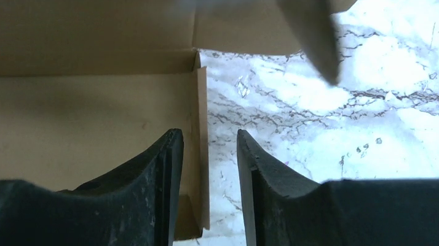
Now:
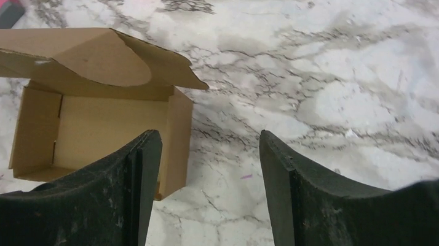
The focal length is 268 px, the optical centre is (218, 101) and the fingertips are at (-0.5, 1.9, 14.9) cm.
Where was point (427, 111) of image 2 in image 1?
out of view
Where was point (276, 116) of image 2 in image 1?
[312, 83]
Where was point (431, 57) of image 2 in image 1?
out of view
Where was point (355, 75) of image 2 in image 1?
[393, 28]
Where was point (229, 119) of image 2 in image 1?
[253, 93]
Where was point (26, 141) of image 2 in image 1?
out of view
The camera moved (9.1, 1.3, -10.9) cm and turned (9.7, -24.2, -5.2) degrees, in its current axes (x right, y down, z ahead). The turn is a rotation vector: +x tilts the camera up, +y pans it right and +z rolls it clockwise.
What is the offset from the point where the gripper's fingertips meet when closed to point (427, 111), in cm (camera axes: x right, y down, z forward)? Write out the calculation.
Same point in image 1: out of view, so can't triangulate
Depth ≈ 23.0 cm
Right of the camera ≈ 18.2 cm
Down from the camera ≈ 0.9 cm
From the fingertips = (right, down, depth) − fingertips = (18.2, 0.9, 23.0) − (-0.5, 1.9, 14.9) = (18.7, -1.0, 8.1) cm
Between the fingers? no
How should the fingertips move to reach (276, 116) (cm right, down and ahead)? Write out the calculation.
Same point in image 1: (312, 83)
Lens distortion: small
Corrected for the turn = (312, 83) rotated by (-9.7, 24.2, 5.2) degrees = (473, 148)
Parallax in x = 473 − 276 = 197 px
Pixels from centre = 473 − 218 = 255 px
Depth = (focal length × move right − pixels from centre × move ahead) ÷ parallax = (268 × 9.1 − 255 × (-10.9)) ÷ 197 = (2438.8 − (-2779.5)) ÷ 197 = 5218.3 ÷ 197 = 26.5 cm
Right of the camera = (x − centre x) × depth ÷ focal length = (276 − 218) × 26.5 ÷ 268 = 5.7 cm
Down from the camera = (y − centre y) × depth ÷ focal length = (116 − 101) × 26.5 ÷ 268 = 1.5 cm
From the fingertips = (right, down, depth) − fingertips = (5.7, 1.5, 26.5) − (-0.5, 1.9, 14.9) = (6.2, -0.4, 11.6) cm
Between the fingers? no
